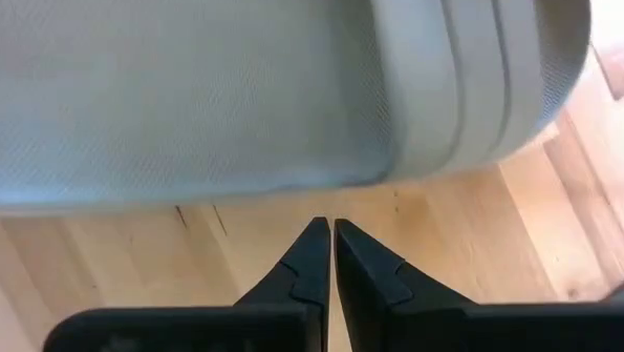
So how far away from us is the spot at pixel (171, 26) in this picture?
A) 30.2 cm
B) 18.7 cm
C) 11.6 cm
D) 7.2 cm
C)
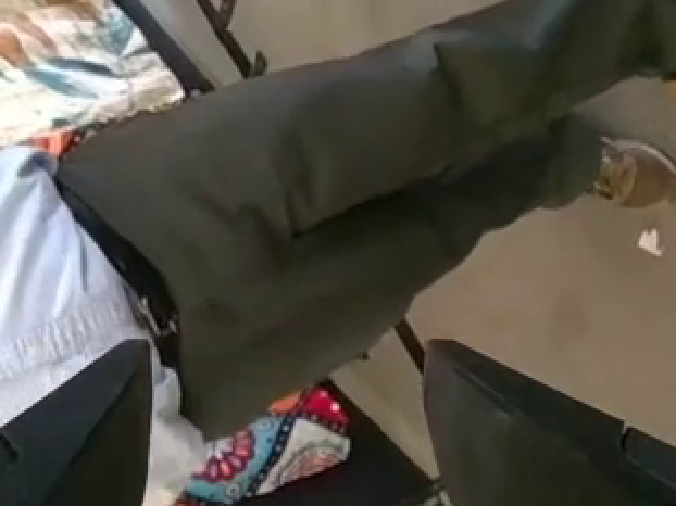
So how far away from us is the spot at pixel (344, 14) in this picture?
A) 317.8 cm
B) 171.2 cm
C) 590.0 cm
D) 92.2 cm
B)
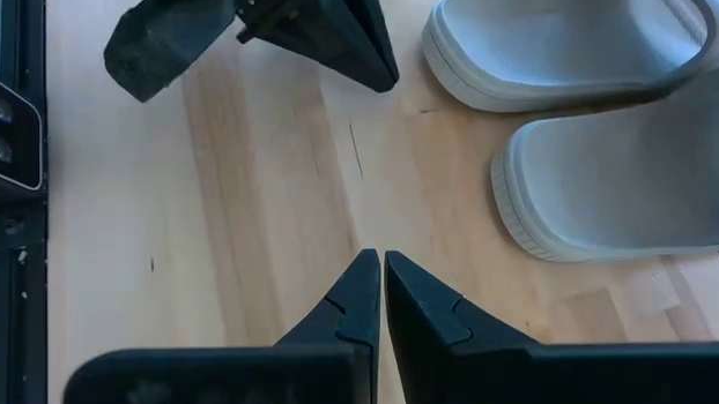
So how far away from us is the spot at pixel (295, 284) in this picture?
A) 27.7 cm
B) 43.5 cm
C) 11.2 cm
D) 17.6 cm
D)
